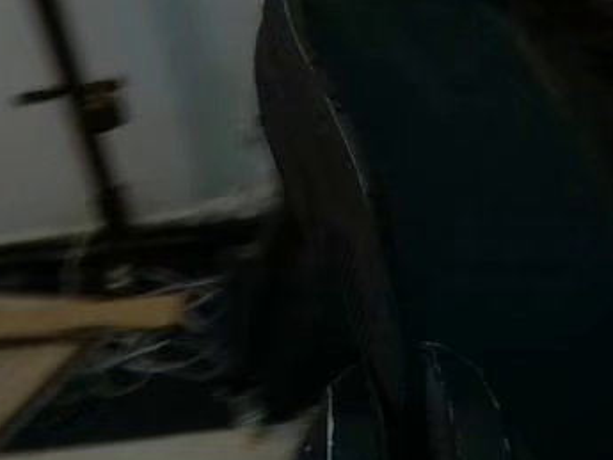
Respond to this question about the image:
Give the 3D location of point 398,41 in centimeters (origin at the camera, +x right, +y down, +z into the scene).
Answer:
(2.2, -4.4, 17.3)

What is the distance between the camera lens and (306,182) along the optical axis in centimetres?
12.1

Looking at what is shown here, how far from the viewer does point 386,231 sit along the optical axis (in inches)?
3.84

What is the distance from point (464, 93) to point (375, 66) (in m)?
0.024

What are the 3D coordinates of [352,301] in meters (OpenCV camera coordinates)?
(0.006, 0.010, 0.101)

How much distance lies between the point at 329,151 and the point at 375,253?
2.2 cm

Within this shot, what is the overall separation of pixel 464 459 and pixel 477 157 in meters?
0.099

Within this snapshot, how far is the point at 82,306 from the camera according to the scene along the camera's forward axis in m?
0.496

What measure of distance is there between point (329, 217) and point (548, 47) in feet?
0.399

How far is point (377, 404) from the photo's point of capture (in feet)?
0.287

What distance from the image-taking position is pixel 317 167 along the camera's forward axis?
11.6 centimetres

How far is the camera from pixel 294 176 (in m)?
0.128

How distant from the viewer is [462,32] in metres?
0.188

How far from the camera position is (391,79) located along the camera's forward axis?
164 mm

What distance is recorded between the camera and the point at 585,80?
202 millimetres

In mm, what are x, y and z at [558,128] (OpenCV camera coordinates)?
(64, -26, 183)

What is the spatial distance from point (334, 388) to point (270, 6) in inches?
3.06

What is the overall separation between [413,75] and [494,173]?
0.096 feet
